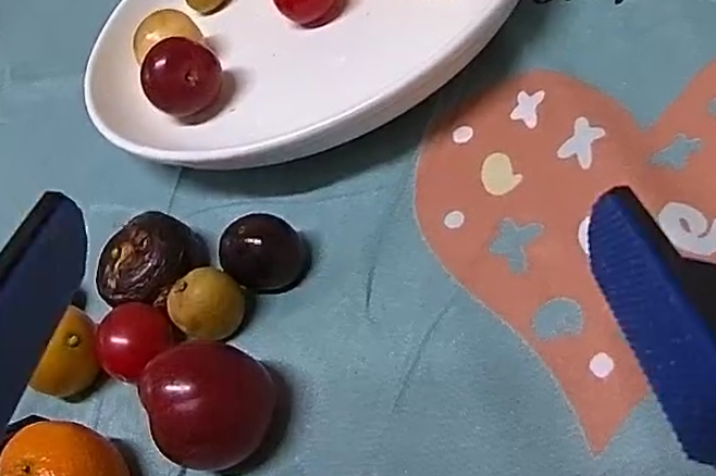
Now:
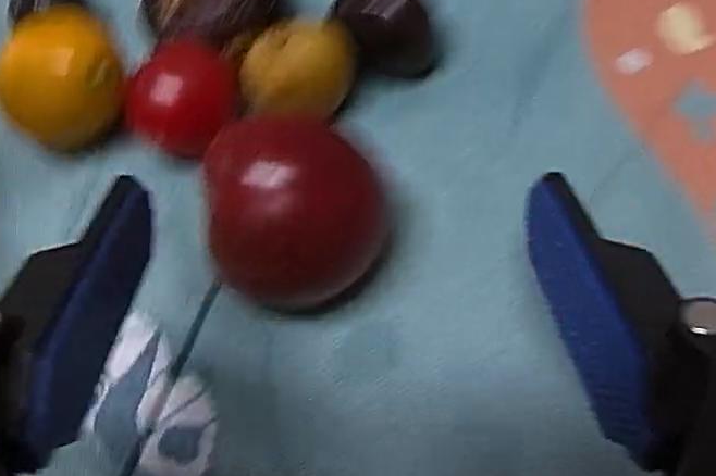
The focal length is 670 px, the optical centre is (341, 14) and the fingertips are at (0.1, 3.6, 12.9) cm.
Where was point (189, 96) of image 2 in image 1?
[137, 341]
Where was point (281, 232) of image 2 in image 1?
[196, 426]
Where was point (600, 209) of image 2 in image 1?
[426, 352]
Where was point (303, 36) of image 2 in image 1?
[197, 279]
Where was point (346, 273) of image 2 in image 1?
[250, 442]
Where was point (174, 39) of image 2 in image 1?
[119, 302]
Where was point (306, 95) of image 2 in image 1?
[209, 323]
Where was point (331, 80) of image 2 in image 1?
[223, 308]
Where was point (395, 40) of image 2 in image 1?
[262, 265]
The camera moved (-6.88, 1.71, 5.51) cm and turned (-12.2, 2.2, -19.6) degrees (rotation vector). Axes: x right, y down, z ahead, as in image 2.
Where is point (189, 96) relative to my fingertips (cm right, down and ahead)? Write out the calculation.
Same point in image 1: (137, 341)
Lens distortion: too large to triangulate
Depth by eye ≈ 16.0 cm
Right of the camera = (x - centre x) · depth / focal length = (189 - 341) · 16.0 / 670 = -3.6 cm
Down from the camera = (y - centre y) · depth / focal length = (96 - 14) · 16.0 / 670 = 2.0 cm
Offset = (right, down, depth) - fingertips = (-3.6, 2.0, 16.0) - (0.1, 3.6, 12.9) = (-3.7, -1.6, 3.1) cm
Between the fingers? no
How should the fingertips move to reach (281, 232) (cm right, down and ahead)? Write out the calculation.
Same point in image 1: (196, 426)
Lens distortion: too large to triangulate
Depth by eye ≈ 12.2 cm
Right of the camera = (x - centre x) · depth / focal length = (281 - 341) · 12.2 / 670 = -1.1 cm
Down from the camera = (y - centre y) · depth / focal length = (232 - 14) · 12.2 / 670 = 4.0 cm
Offset = (right, down, depth) - fingertips = (-1.1, 4.0, 12.2) - (0.1, 3.6, 12.9) = (-1.2, 0.4, -0.7) cm
Between the fingers? yes
